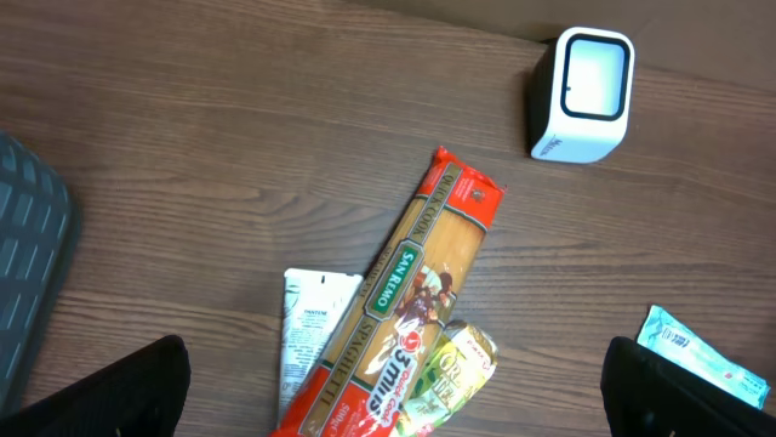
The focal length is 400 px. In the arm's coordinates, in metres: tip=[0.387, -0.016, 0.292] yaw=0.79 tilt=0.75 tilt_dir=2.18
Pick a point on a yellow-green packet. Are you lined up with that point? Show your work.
Yellow-green packet: pixel (458, 368)
Spot straight below the gripper: (341, 339)
Error right in the picture ≈ 0.102 m
Error up in the picture ≈ -0.024 m
Picture right, in the arm's axes = (cos(yaw), sin(yaw)) = (cos(0.79), sin(0.79)) = (0.704, 0.710)
Picture up, in the arm's axes = (-sin(yaw), cos(yaw)) = (-0.710, 0.704)
Move = error right * picture right + error up * picture up = 0.102 * (0.704, 0.710) + (-0.024) * (-0.710, 0.704) = (0.089, 0.056) m
Goal = tip + move = (0.387, -0.016) + (0.089, 0.056) = (0.476, 0.040) m
Length of the move = sqrt(0.089^2 + 0.056^2) = 0.105 m
Lined up (within 0.02 m)? 0.105 >= 0.02, so no
